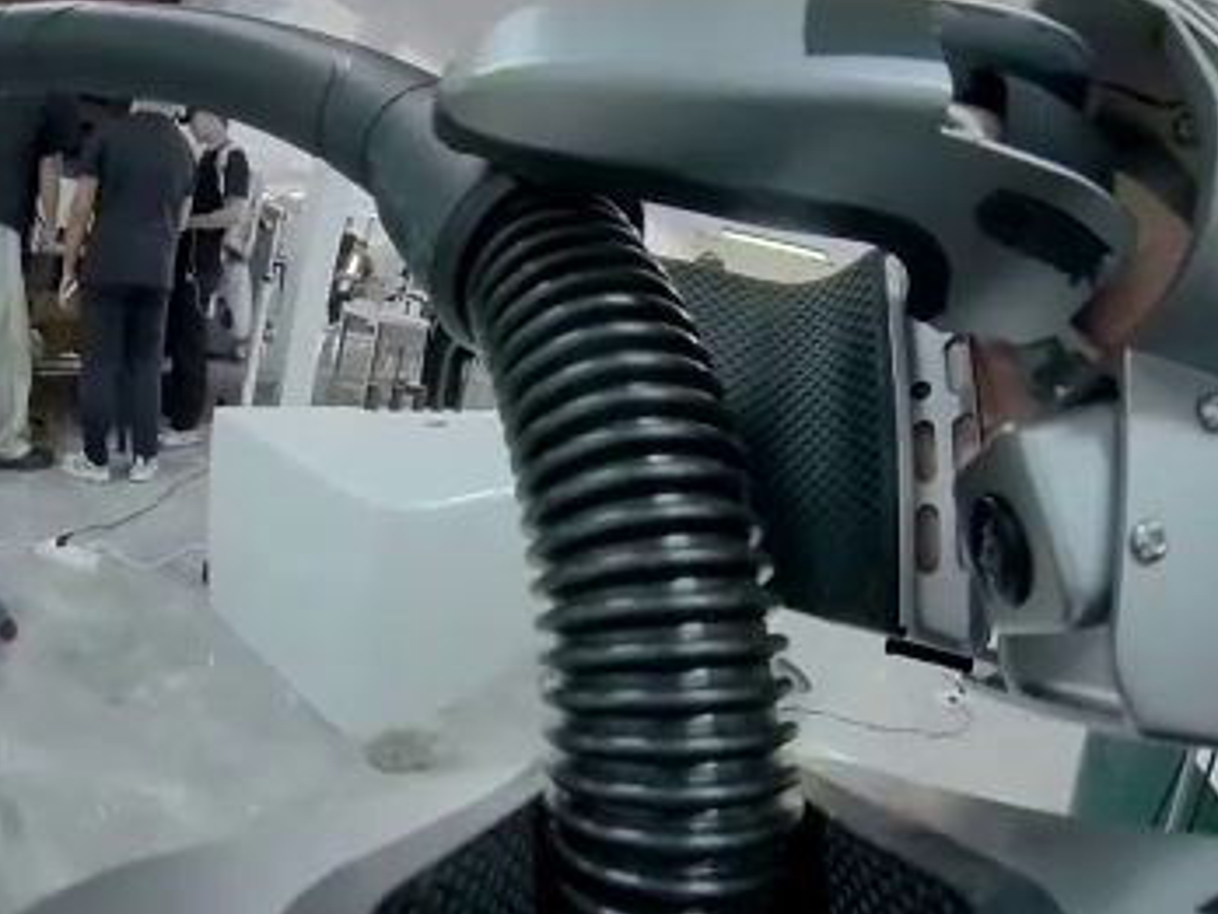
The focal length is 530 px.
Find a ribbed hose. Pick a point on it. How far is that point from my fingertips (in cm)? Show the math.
Where the fingertips would meet: at (695, 748), depth ≈ 11.0 cm
Ribbed hose: at (673, 807), depth ≈ 5.4 cm
Ahead = object depth − fingertip depth = 5.4 − 11.0 = -5.6 cm
Right of the fingertips ≈ -0.6 cm
Down from the fingertips ≈ -2.0 cm
Total distance = √(ahead² + right² + down²) = √((-5.6)² + (-0.6)² + (-2.0)²) = 6.0 cm
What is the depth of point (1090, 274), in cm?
8.5
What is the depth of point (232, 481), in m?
1.090
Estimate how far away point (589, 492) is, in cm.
7.5
